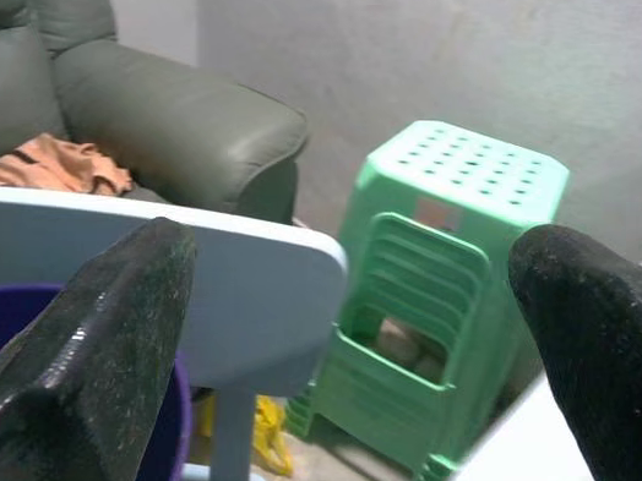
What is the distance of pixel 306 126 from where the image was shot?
84.2 centimetres

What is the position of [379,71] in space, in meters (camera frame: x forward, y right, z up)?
(1.046, 0.123, 0.362)

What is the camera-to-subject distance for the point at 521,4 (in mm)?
816

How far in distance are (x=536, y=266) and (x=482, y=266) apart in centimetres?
59.5

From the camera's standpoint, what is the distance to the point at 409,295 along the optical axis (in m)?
0.74

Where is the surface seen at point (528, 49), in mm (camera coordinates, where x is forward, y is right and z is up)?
(832, 351, 324)

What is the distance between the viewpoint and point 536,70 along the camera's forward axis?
0.83 m

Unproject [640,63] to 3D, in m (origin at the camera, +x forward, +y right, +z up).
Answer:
(0.758, 0.490, 0.273)

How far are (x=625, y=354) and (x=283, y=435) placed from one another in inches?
39.88

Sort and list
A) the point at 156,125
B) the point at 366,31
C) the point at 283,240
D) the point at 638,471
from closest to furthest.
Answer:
the point at 638,471 < the point at 283,240 < the point at 156,125 < the point at 366,31

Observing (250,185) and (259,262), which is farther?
(250,185)

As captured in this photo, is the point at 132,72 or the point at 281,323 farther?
the point at 132,72

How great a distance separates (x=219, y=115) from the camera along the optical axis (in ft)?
2.71

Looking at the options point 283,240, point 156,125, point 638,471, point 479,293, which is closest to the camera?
point 638,471

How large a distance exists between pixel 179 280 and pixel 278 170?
737mm

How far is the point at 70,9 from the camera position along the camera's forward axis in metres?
0.97

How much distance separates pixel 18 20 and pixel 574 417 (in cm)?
112.6

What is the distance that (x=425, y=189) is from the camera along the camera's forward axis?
664mm

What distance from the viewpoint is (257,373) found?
20.13 inches

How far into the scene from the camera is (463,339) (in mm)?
717

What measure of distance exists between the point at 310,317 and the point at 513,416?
298 millimetres

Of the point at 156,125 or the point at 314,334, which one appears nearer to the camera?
the point at 314,334

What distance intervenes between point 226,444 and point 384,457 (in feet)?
1.68
